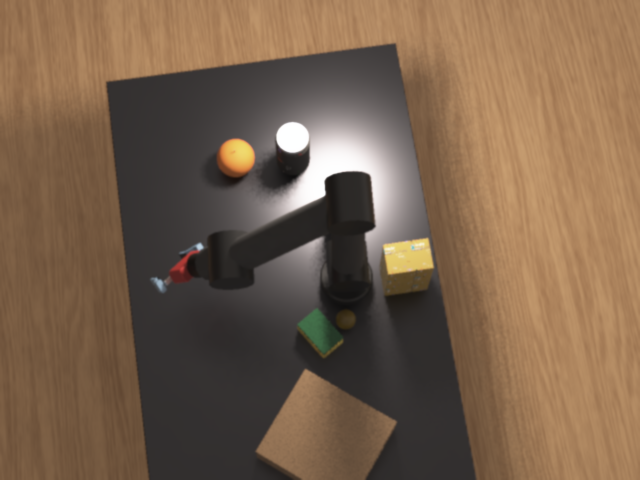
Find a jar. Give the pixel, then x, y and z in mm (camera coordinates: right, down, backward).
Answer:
(292,148), at (-60, -198, -2784)

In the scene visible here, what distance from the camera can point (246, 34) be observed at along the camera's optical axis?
3.728 metres

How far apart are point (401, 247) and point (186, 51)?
4.246ft

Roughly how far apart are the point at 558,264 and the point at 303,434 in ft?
3.796

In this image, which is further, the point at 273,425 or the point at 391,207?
the point at 391,207

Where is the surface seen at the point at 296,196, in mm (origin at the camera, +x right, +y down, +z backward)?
(-53, -98, -2896)

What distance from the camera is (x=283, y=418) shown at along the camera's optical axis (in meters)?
2.661

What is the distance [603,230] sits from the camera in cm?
355.0

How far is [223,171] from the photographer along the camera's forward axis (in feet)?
9.419

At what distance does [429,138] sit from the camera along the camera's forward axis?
11.914 ft

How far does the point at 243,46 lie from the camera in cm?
371.6

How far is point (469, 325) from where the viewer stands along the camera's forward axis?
3.465 metres

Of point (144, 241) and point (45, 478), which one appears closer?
point (144, 241)

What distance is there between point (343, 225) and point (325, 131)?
0.665m

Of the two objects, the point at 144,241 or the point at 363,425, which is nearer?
the point at 363,425

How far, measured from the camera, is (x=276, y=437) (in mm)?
2649

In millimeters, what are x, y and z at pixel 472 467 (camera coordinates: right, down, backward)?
(322, 481, -2712)

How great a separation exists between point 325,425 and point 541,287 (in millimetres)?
1060
